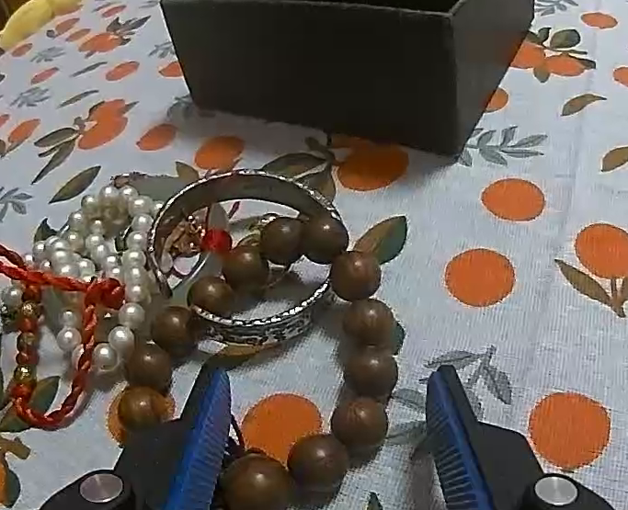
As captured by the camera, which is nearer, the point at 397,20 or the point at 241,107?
the point at 397,20

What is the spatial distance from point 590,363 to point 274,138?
0.15 metres

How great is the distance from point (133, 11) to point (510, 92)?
0.29 metres

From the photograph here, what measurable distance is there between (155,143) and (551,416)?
0.640 ft

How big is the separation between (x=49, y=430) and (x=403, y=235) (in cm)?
12.5

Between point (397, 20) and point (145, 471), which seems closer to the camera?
point (145, 471)

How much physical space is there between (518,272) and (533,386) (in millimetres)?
38

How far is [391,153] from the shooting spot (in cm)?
20.8

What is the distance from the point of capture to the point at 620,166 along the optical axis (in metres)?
0.18

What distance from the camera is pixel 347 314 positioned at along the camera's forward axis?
5.77 inches

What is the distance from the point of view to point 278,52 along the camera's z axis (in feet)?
0.67

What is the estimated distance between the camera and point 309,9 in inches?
7.15

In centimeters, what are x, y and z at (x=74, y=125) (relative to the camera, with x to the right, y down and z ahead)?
(-12.5, -6.7, 27.3)

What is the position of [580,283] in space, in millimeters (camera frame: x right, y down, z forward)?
(77, 9, 152)

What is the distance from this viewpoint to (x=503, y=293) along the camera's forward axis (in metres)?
0.15

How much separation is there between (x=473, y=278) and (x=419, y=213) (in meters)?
0.03

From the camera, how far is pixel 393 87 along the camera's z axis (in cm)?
18.9

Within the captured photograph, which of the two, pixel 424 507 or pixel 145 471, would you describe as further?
pixel 424 507

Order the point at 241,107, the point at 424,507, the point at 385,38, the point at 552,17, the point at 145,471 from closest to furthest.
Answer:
the point at 145,471 < the point at 424,507 < the point at 385,38 < the point at 241,107 < the point at 552,17

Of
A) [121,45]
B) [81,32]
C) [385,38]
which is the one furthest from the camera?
[81,32]

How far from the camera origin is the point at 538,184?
183mm

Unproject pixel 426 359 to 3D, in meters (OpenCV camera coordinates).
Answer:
(0.029, 0.028, 0.146)

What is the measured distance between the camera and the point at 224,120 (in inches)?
9.63
